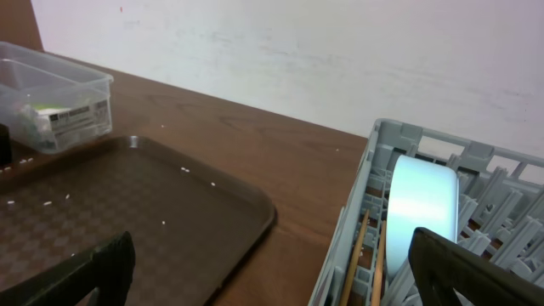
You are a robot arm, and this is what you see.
How much lateral travel brings the tool tip in line with the white bowl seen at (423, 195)?
1: 12.6 cm left 2: 12.6 cm right

2

How much lateral travel brings the tool tip in line with the thin wooden chopstick seen at (376, 272)?
1: 10.6 cm right 2: 10.6 cm left

1

For pointing straight at the thin wooden chopstick seen at (376, 272), is the needed shift up or down in the camera frame?
1: up 2: down

2

How far ahead of your fingertips is the white bowl, counting only the way the gripper faces?
1: 39.0 cm 2: 12.0 cm 3: 21.6 cm 4: 6.6 cm

2

